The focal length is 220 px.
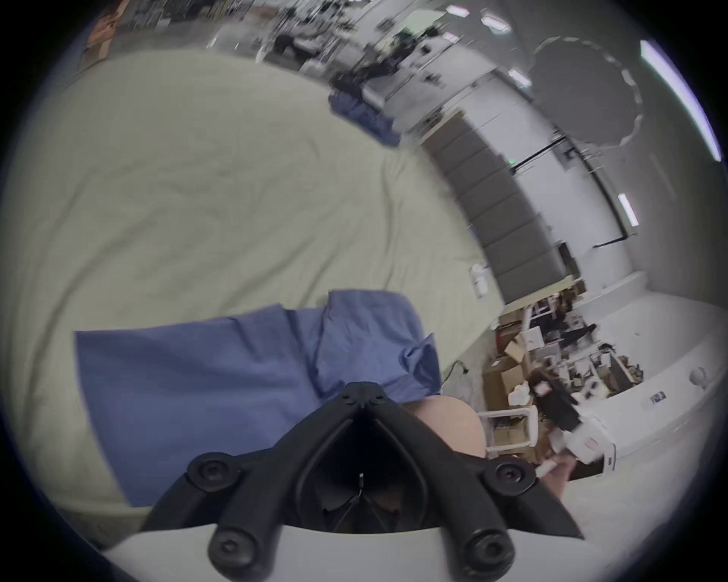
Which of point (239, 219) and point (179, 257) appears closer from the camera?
point (179, 257)

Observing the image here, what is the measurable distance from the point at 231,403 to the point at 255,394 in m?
0.025

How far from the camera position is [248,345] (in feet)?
0.611

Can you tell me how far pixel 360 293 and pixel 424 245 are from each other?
0.328 m

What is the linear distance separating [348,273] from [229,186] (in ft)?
0.725

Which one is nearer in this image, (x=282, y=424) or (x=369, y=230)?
(x=282, y=424)

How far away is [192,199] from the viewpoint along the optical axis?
0.199 metres

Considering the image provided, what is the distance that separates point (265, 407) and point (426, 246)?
52.0cm

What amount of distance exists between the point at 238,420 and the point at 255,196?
11.06 inches

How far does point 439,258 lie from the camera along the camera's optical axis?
1.932 feet

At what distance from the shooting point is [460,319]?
0.534 m

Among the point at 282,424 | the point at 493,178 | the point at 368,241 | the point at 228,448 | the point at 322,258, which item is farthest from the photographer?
the point at 493,178

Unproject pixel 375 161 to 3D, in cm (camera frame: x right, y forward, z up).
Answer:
(3.6, 59.0, 40.3)

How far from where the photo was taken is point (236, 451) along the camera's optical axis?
0.130m

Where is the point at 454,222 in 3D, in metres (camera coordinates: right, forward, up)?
(0.392, 0.858, 0.301)

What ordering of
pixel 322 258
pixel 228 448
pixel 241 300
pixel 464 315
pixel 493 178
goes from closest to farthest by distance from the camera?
pixel 228 448 → pixel 241 300 → pixel 322 258 → pixel 464 315 → pixel 493 178

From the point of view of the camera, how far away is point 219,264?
0.202m

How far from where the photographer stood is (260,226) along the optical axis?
0.838ft

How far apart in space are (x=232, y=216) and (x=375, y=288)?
0.787 ft

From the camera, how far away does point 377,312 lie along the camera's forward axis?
298 millimetres

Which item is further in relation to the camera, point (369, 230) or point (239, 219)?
point (369, 230)

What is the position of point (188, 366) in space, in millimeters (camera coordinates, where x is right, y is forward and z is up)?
(-155, 141, -66)

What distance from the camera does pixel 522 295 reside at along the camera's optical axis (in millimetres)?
894
